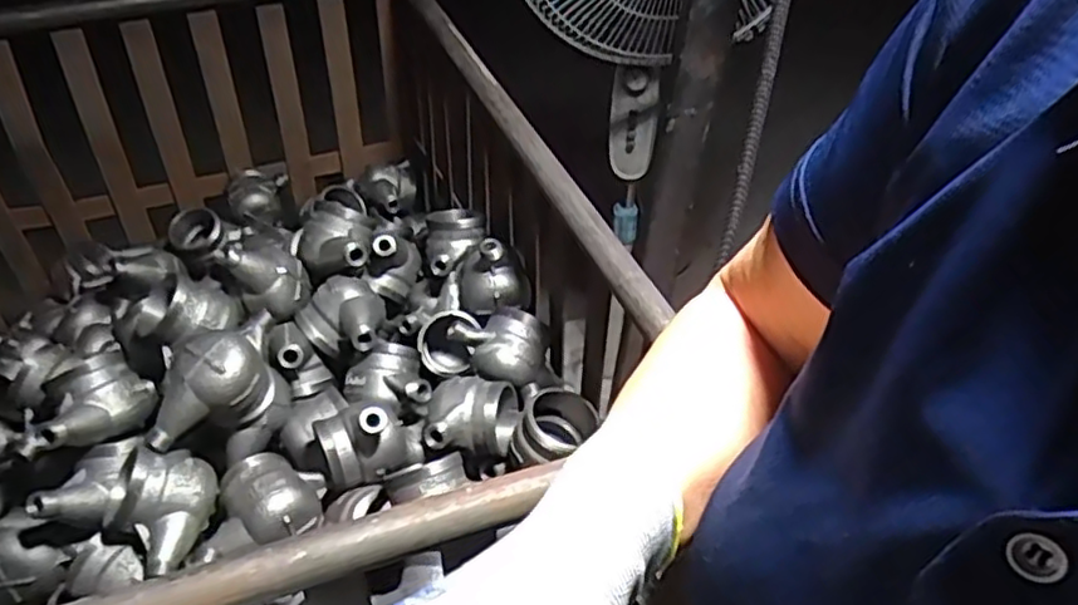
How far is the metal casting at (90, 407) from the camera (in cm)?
80.8
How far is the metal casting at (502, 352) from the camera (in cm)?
93.0
